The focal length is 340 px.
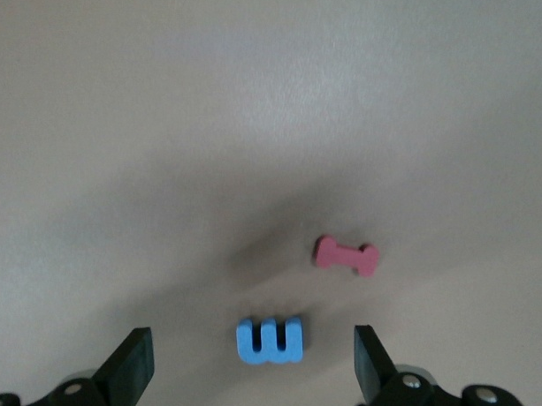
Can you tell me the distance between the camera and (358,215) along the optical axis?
0.606 feet

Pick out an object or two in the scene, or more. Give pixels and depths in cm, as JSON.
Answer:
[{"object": "dark red letter", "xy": [346, 256], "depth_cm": 18.1}]

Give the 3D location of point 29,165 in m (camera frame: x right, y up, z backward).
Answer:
(-0.128, 0.020, -0.181)

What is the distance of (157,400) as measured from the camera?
20.4 cm

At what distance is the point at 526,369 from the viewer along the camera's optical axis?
0.652 ft

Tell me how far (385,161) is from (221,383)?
159mm

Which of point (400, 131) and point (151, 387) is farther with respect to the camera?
point (151, 387)

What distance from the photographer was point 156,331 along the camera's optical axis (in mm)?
196

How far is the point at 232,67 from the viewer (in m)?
0.173

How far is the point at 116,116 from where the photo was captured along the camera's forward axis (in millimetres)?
177

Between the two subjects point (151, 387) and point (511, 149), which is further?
point (151, 387)

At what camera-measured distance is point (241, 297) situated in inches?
7.59

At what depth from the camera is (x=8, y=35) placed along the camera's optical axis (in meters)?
0.171

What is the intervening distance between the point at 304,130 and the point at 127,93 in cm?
9.2

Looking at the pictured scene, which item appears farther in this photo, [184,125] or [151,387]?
[151,387]

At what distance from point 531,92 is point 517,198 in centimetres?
5.5

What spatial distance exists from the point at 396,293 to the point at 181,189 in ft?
0.436

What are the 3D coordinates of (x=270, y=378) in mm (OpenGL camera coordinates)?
(-1, -104, -201)
